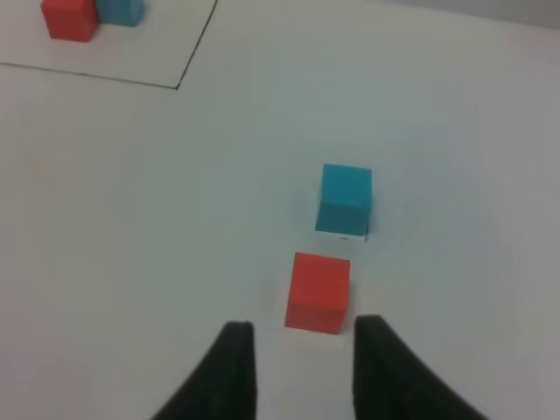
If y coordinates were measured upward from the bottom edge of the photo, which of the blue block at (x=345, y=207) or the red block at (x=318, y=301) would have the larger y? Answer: the blue block
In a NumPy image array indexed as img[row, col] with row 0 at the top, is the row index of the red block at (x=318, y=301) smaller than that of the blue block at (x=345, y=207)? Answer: no
